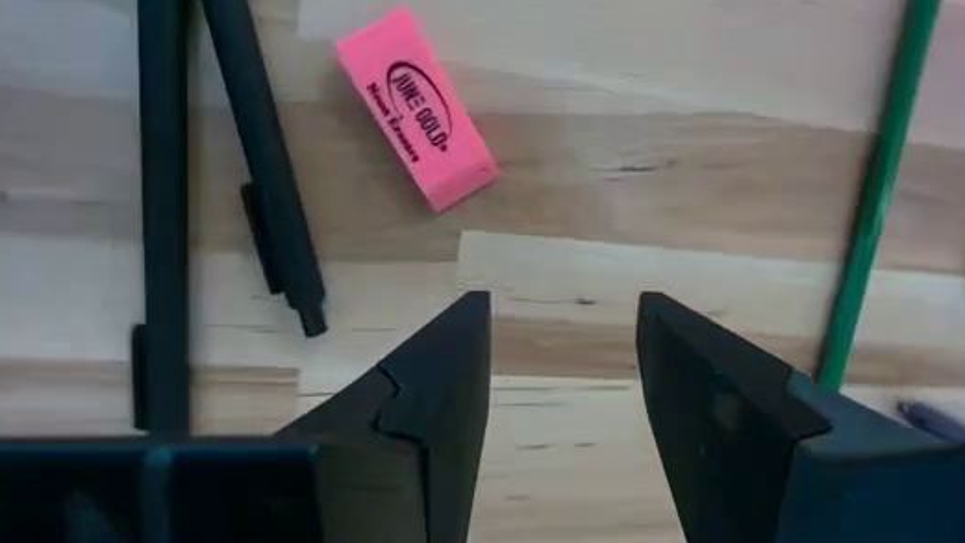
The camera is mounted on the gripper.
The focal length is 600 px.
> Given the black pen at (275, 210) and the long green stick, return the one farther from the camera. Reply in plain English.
The long green stick.
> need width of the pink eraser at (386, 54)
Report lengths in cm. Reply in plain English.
roughly 2.0 cm
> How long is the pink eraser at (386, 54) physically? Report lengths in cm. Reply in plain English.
Estimated 4.9 cm.
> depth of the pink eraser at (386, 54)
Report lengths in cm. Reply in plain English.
Maybe 14.9 cm.
